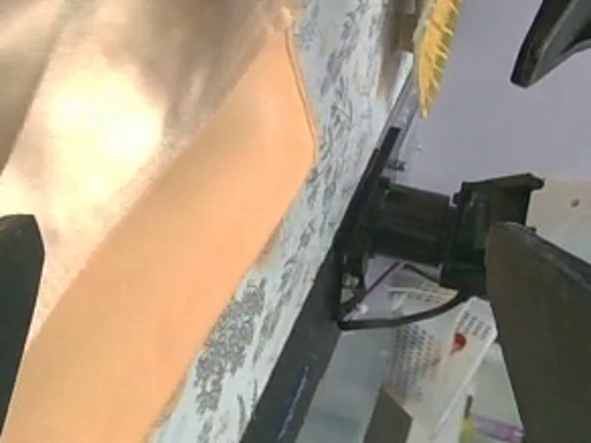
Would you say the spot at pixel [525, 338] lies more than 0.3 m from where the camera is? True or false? False.
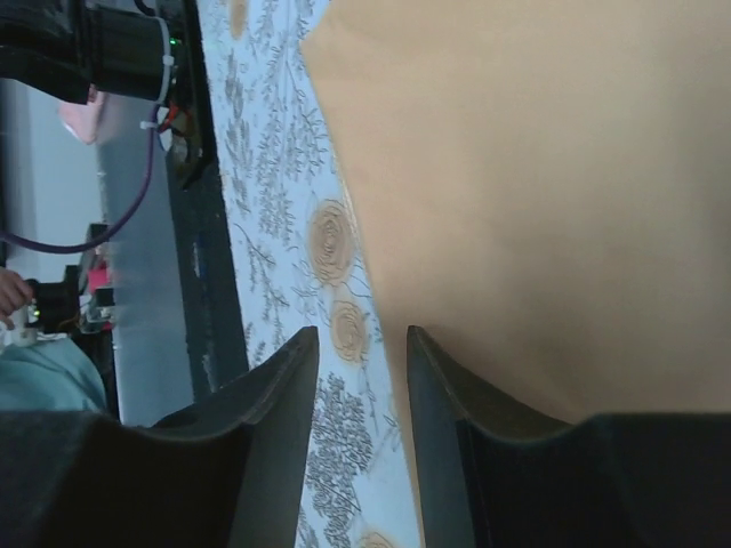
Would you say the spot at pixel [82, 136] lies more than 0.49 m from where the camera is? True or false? True.
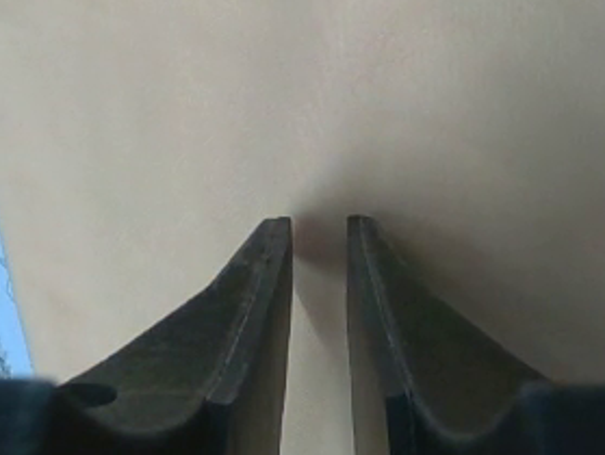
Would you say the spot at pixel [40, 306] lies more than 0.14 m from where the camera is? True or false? True.
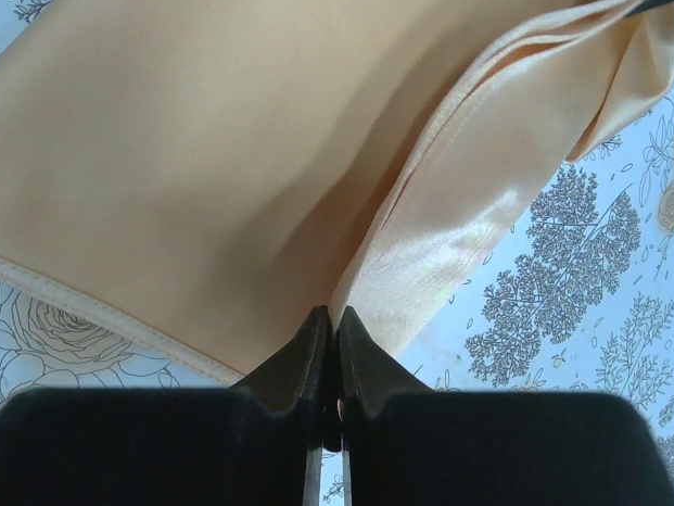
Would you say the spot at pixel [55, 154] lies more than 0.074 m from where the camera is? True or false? True.
